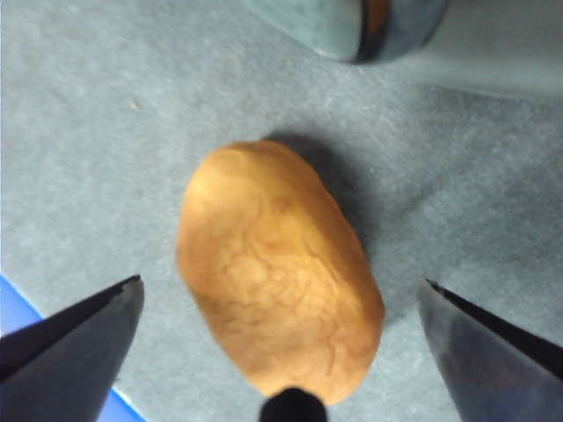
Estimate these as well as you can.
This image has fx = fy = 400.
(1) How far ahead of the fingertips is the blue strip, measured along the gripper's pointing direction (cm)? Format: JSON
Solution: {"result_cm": 4.7}
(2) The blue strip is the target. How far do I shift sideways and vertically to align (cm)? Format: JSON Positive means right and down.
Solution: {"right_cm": -13.1, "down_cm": 4.5}
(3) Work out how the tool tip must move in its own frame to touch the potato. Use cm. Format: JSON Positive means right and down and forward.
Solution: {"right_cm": -0.4, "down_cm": -1.5, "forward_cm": -1.1}
